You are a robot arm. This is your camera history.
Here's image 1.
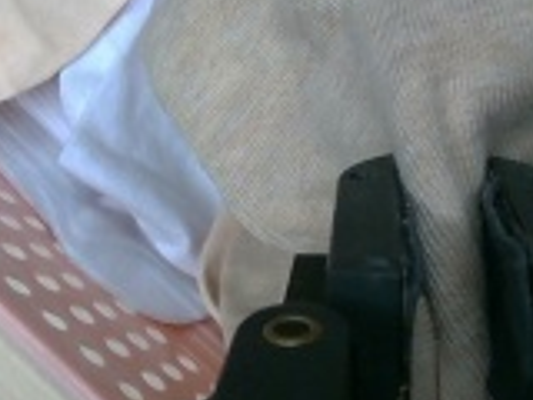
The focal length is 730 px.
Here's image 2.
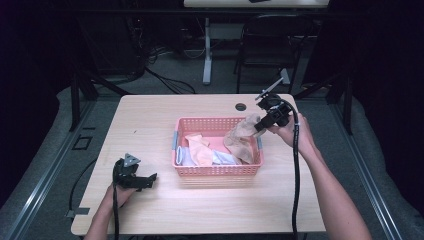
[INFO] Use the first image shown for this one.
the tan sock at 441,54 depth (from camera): 0.10m
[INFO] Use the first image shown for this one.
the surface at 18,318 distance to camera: 0.21m
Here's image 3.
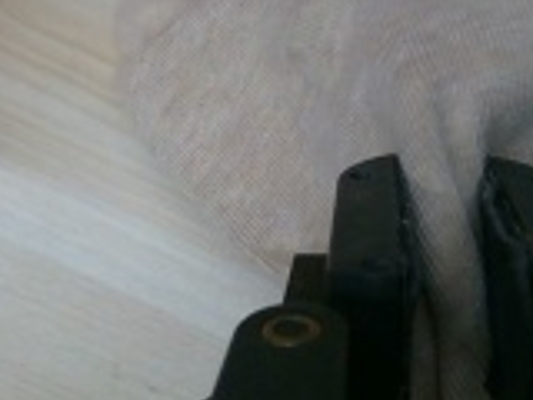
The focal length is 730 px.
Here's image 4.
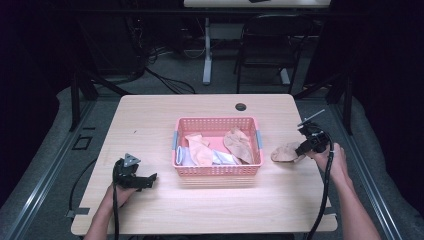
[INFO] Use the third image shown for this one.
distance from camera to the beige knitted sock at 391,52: 0.12m
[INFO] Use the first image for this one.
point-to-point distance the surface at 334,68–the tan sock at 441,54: 0.03m
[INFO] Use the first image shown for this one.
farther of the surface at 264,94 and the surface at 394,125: The surface at 264,94
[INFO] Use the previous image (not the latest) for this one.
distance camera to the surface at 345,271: 0.08m
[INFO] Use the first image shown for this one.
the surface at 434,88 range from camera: 0.10m
